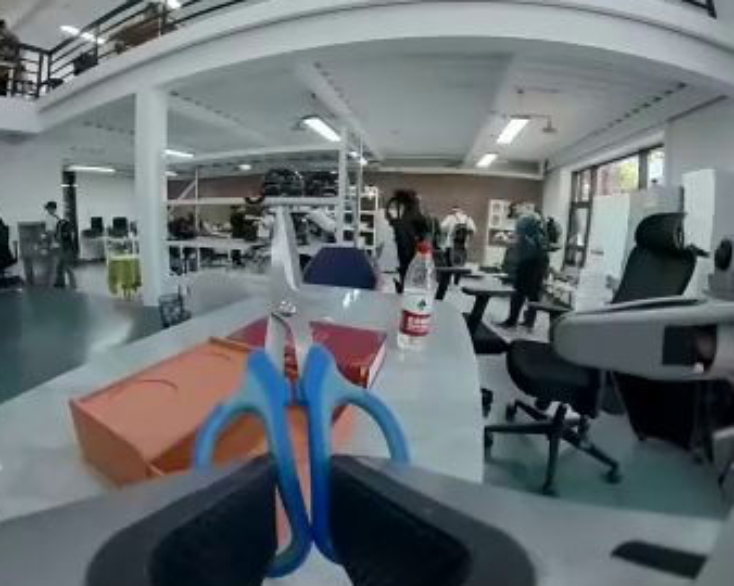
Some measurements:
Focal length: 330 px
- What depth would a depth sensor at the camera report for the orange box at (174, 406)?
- 1.0 ft
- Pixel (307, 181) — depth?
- 8.8 ft
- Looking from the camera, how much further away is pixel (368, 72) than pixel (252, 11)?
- 3.4 ft
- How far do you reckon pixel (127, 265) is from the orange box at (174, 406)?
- 13.9 ft
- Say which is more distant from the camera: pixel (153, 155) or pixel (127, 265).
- pixel (127, 265)
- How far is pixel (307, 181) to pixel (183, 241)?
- 4.6 ft
